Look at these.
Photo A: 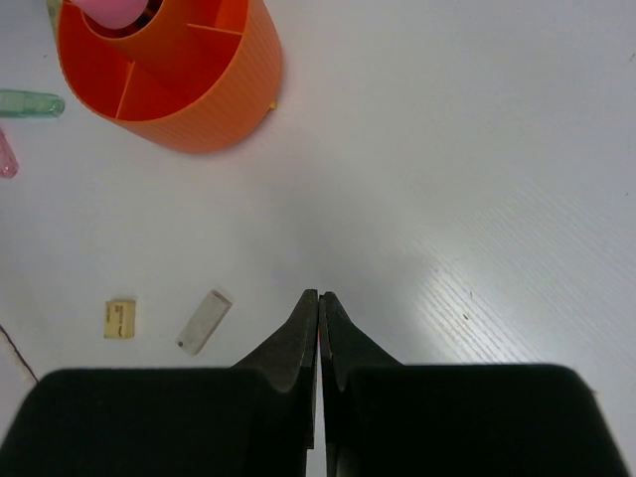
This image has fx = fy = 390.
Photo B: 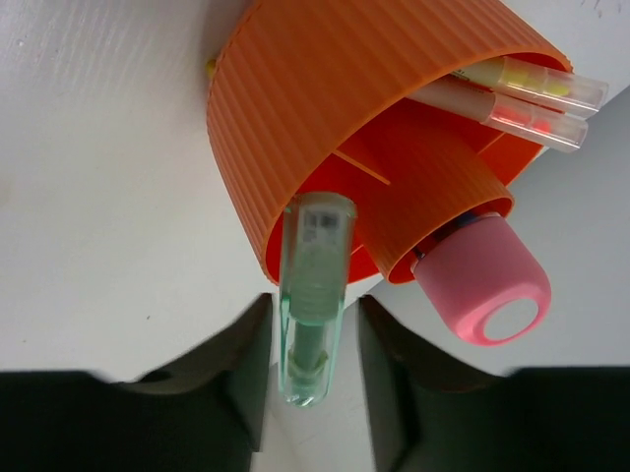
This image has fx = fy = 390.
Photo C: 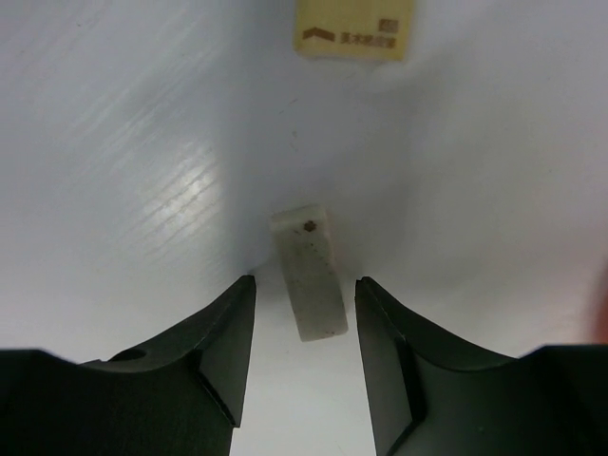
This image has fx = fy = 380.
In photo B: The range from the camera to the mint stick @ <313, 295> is 12cm.
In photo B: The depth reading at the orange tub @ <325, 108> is 11cm.
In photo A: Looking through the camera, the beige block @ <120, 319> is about 34cm away.
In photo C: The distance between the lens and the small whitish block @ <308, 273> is 14cm.
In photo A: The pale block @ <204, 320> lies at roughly 33cm from the camera.
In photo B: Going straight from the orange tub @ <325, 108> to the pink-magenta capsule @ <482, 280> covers 8cm.
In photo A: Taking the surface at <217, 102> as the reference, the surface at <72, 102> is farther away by 12cm.
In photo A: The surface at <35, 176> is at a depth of 39cm.
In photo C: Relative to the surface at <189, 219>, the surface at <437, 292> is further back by 2cm.
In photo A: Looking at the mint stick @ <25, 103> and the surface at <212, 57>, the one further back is the mint stick @ <25, 103>.
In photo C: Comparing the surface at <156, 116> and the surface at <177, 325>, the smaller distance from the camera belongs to the surface at <177, 325>.
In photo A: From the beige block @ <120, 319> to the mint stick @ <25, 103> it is 24cm.
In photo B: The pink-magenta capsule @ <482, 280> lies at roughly 14cm from the camera.
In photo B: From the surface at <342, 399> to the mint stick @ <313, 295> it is 71cm.
